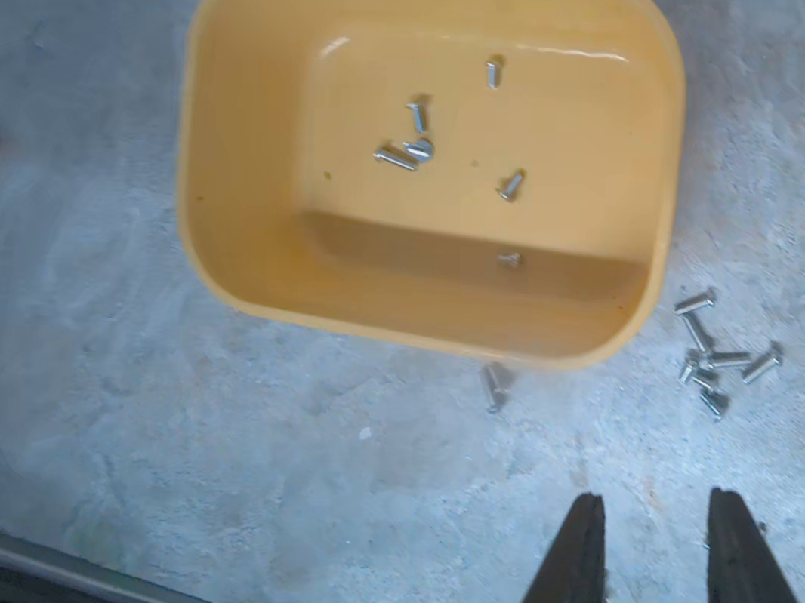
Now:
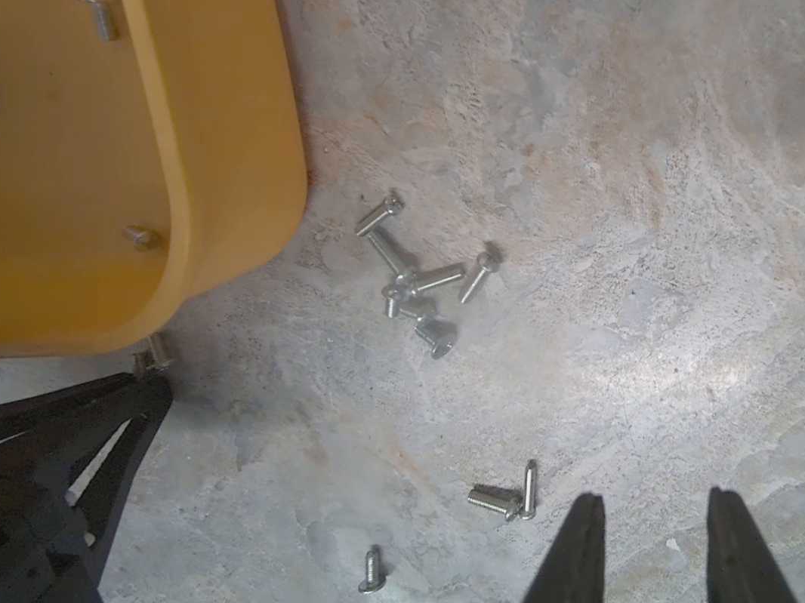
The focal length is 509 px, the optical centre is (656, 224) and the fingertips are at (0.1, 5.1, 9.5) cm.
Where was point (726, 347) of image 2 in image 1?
out of view
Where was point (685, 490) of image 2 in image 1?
out of view
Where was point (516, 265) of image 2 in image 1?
[791, 363]
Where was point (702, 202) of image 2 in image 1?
out of view
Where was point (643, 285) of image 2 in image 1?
out of view
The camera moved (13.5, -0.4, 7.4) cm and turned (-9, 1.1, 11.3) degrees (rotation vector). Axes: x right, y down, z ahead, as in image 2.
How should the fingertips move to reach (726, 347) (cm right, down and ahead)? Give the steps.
Same point in image 1: out of view, so can't triangulate
Depth ≈ 20.9 cm
Right of the camera ≈ 2.9 cm
Down from the camera ≈ 4.7 cm
Offset = (right, down, depth) − fingertips = (2.9, 4.7, 20.9) − (0.1, 5.1, 9.5) = (2.8, -0.4, 11.4) cm
Would closing now pinch that exact spot? no
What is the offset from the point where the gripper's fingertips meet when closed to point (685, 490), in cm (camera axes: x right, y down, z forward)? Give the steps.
Same point in image 1: out of view, so can't triangulate
Depth ≈ 22.4 cm
Right of the camera ≈ 1.3 cm
Down from the camera ≈ 10.9 cm
Offset = (right, down, depth) − fingertips = (1.3, 10.9, 22.4) − (0.1, 5.1, 9.5) = (1.2, 5.8, 12.9) cm
Would closing now pinch that exact spot? no
